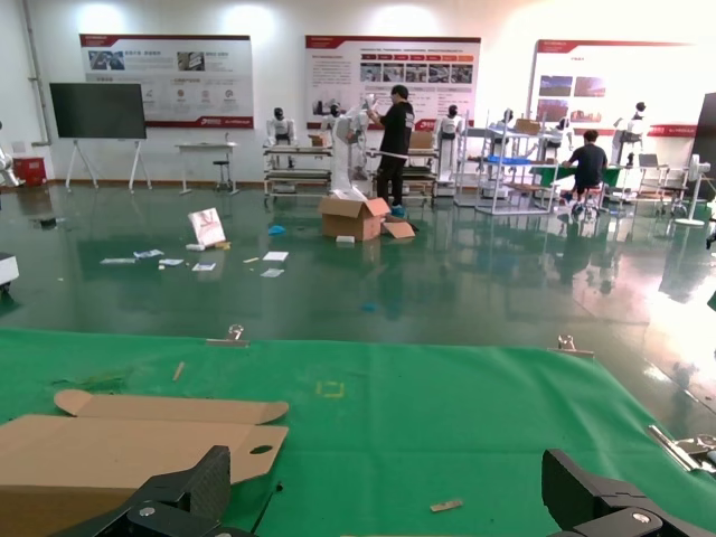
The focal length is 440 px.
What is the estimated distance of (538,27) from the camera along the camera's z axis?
6551 mm

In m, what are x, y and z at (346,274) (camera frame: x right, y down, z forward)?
(-0.128, 0.030, 3.968)

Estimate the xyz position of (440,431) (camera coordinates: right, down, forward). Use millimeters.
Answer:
(101, 202, 553)

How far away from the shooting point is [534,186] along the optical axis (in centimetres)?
677.3

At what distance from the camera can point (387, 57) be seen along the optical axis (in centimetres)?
683.4

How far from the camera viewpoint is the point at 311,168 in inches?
283.79

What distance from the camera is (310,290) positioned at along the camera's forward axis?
3.575m

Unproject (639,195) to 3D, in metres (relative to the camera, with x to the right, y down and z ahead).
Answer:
(4.428, -1.209, 6.893)

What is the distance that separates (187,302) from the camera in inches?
127.03

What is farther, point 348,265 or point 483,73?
point 483,73

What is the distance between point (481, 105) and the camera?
6.947m

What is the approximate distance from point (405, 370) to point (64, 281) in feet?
12.406

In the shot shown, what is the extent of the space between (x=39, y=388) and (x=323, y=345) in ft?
1.398

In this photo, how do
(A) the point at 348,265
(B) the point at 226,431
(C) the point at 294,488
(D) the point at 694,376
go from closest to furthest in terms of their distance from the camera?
(C) the point at 294,488 < (B) the point at 226,431 < (D) the point at 694,376 < (A) the point at 348,265

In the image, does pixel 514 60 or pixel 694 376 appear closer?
pixel 694 376

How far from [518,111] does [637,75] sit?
1.710 metres

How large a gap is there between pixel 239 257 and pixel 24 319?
1825mm

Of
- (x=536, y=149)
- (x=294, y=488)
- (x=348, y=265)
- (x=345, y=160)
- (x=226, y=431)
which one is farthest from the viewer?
(x=536, y=149)

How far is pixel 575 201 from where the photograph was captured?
6811 mm

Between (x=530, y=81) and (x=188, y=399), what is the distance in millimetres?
7502

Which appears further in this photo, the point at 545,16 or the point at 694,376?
the point at 545,16

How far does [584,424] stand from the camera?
56.5 centimetres

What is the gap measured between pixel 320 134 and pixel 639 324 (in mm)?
5341
